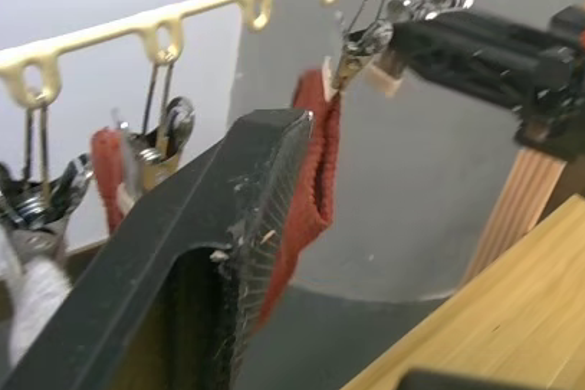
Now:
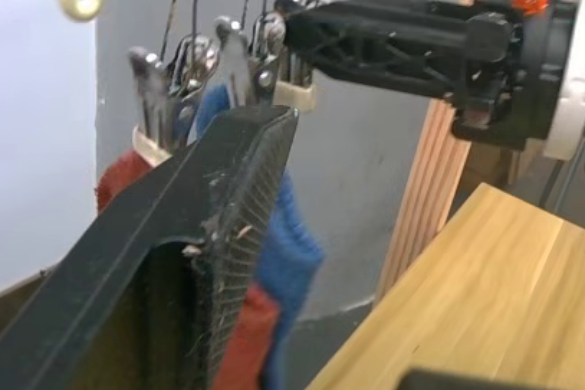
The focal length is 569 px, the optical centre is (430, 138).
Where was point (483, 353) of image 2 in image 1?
[555, 345]
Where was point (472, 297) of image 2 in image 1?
[551, 294]
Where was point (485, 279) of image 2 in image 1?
[566, 281]
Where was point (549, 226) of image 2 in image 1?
out of view
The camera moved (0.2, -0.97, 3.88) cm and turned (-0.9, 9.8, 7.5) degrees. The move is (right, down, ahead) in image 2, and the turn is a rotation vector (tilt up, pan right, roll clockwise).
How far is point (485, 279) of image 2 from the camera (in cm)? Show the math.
Match in image 1: (566, 281)
Lens distortion: small
With the camera's turn undone = (566, 281) rotated by (0.9, -9.8, -7.5) degrees = (482, 256)
Disparity in y = 256 - 279 = -23 px
Pixels from centre = 256 - 138 = 118 px
Depth = (focal length × move down - pixels from centre × move ahead) / disparity = (569 × (-0.97) - 118 × 3.88) / (-23) = (-551.93 - 457.84) / (-23) = -1009.77 / (-23) = 43.9 cm
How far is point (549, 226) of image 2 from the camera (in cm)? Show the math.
Match in image 1: out of view, so can't triangulate
Depth by eye ≈ 53.0 cm
